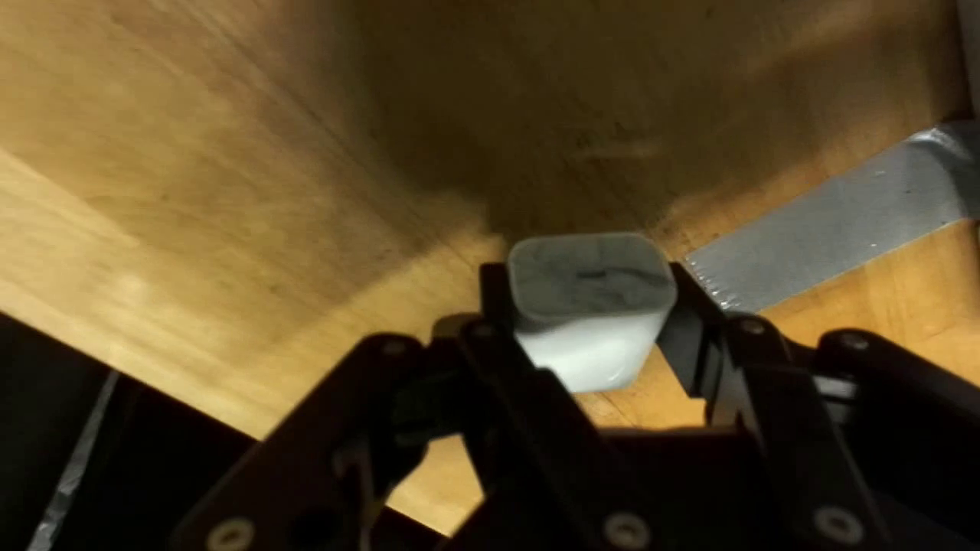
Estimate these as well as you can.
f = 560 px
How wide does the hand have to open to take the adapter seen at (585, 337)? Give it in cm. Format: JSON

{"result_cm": 4.0}

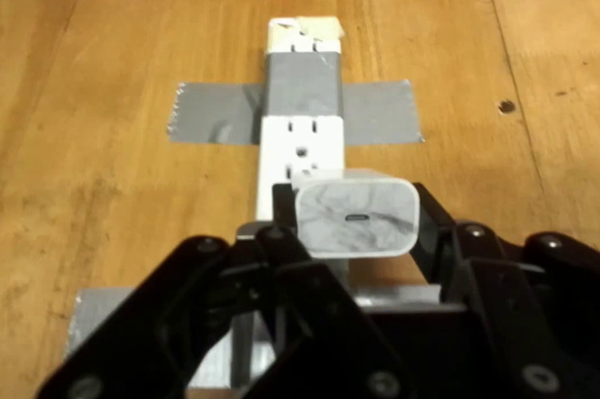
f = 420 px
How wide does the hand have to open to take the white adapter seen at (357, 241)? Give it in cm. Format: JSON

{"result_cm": 2.9}

